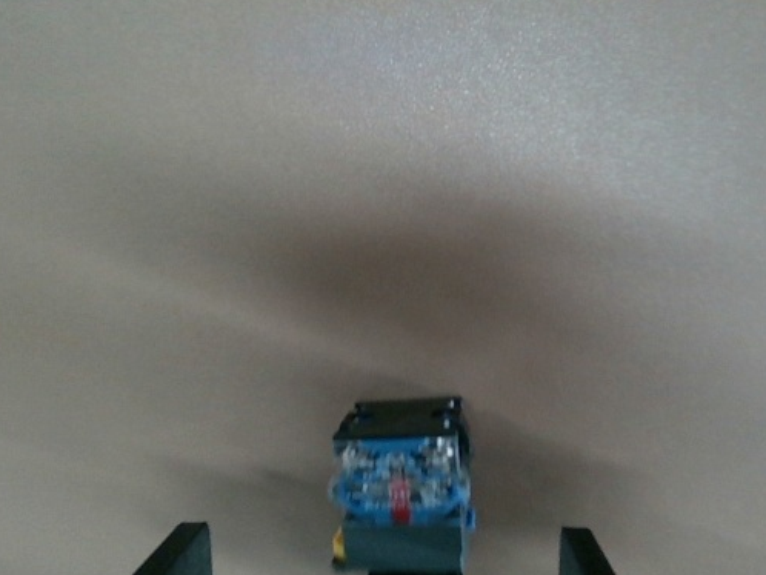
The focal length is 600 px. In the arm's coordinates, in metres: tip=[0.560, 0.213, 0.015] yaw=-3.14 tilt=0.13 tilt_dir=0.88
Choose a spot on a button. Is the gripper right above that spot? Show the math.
Button: pixel (400, 494)
Going straight down, the gripper lands at: (390, 541)
Gap right in the image: about 0.004 m
Gap up in the image: about 0.019 m
Image right, in the arm's axes = (cos(yaw), sin(yaw)) = (cos(-3.14), sin(-3.14)) = (-1.000, -0.002)
Image up, in the arm's axes = (-sin(yaw), cos(yaw)) = (0.002, -1.000)
Move = gap right * image right + gap up * image up = 0.004 * (-1.000, -0.002) + 0.019 * (0.002, -1.000) = (-0.004, -0.019) m
Target = tip + move = (0.560, 0.213) + (-0.004, -0.019) = (0.556, 0.194) m
Distance to move = sqrt((-0.004)^2 + (-0.019)^2) = 0.019 m
Lined up (within 0.02 m)? 0.019 < 0.02, so yes
